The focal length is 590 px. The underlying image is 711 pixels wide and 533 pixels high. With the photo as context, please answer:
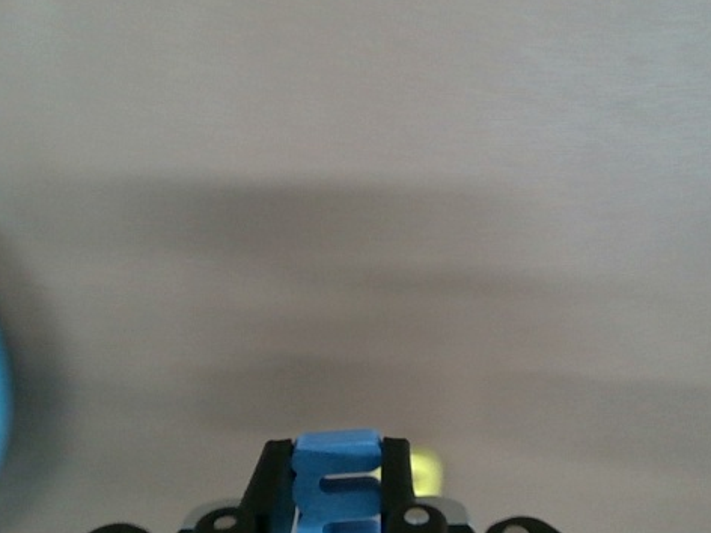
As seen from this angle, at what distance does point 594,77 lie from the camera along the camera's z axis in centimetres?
21.5

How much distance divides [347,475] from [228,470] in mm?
143

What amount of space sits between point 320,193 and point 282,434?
0.363 feet

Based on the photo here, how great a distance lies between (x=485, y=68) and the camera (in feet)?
0.72

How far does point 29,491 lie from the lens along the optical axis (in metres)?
0.29

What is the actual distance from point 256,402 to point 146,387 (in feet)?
0.17

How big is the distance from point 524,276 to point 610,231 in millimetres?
38

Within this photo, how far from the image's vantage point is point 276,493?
13.7cm

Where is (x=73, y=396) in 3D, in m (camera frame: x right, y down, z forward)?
(-0.133, 0.061, 0.279)

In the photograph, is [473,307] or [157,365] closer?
[473,307]

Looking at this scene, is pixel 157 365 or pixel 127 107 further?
pixel 157 365

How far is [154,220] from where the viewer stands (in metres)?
0.25

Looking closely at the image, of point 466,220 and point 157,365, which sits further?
point 157,365

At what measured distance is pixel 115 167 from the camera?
25.2 centimetres

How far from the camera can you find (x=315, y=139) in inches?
9.31

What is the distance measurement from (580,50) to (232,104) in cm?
13.8

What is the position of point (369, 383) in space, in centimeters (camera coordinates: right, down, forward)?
(0.6, 5.1, 25.5)

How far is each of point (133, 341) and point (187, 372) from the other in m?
0.03

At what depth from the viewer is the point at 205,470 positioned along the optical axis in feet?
0.91

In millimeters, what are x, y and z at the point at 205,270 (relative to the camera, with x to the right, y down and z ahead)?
(-65, 2, 256)

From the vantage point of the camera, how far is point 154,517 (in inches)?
11.28
